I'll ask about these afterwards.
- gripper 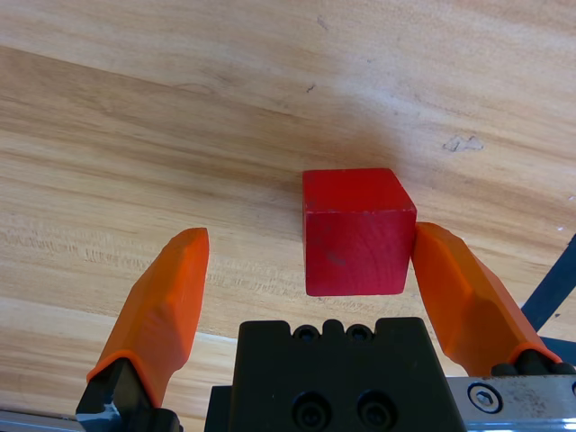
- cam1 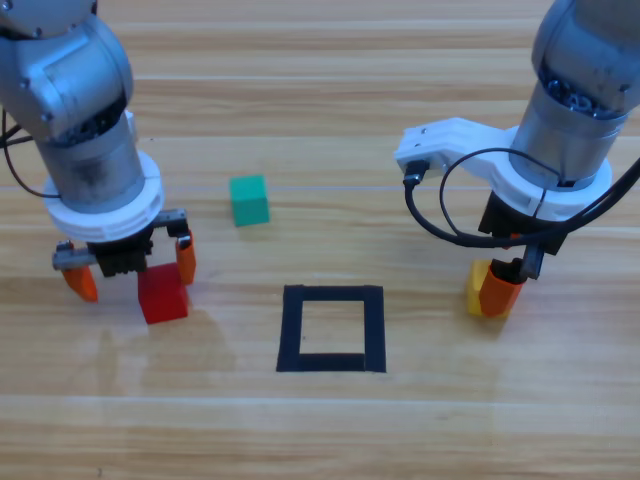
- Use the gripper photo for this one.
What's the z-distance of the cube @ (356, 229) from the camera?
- Approximately 118 mm.
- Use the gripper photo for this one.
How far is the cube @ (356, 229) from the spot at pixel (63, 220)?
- Approximately 147 mm.
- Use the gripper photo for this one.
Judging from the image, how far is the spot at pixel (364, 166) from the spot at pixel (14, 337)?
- Approximately 235 mm.
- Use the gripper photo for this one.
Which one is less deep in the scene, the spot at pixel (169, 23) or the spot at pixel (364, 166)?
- The spot at pixel (169, 23).
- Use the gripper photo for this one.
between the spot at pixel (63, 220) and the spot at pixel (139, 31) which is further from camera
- The spot at pixel (63, 220).
